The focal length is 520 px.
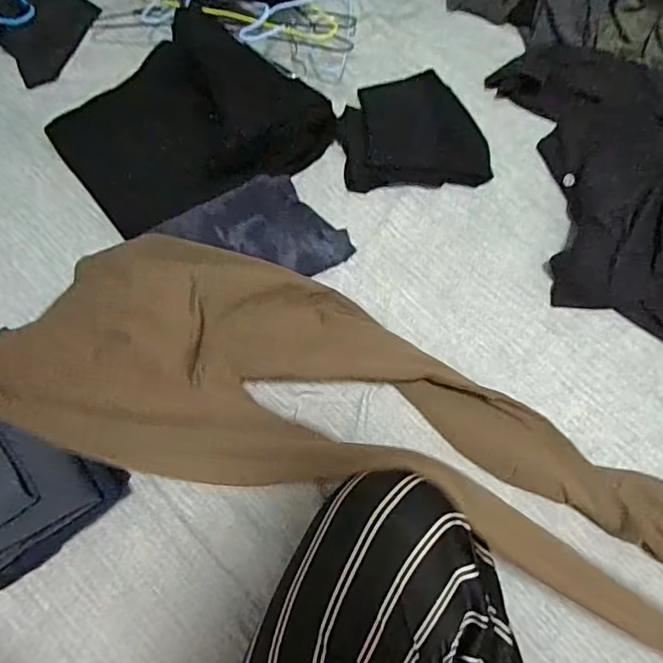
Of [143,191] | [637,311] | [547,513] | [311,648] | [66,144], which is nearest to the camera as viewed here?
[311,648]

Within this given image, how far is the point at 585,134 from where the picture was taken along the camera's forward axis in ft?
2.166

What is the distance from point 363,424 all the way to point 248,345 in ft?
0.509

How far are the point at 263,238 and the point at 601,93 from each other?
1.539ft

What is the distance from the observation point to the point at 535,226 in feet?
2.119

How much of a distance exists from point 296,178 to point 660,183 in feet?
1.501

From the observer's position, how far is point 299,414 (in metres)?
0.587

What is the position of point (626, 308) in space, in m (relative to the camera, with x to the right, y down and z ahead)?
(0.348, -0.025, 0.581)

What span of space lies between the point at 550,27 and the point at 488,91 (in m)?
0.112

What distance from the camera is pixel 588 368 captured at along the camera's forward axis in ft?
1.878

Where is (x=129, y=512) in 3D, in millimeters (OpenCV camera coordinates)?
(-217, 200, 571)

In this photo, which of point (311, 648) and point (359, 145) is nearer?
point (311, 648)

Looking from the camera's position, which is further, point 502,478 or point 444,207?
point 444,207

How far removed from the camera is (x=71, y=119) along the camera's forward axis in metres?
0.736

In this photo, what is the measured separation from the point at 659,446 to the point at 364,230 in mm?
421

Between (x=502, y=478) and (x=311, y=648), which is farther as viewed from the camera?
(x=502, y=478)

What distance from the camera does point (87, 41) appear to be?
824 mm

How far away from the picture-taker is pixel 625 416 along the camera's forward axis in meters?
0.547

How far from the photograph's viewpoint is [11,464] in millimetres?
498

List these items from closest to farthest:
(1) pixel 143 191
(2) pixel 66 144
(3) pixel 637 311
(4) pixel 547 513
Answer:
(4) pixel 547 513
(3) pixel 637 311
(1) pixel 143 191
(2) pixel 66 144

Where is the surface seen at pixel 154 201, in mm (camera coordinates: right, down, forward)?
(-210, -153, 655)

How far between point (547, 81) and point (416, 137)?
0.198 metres

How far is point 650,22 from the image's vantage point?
669mm
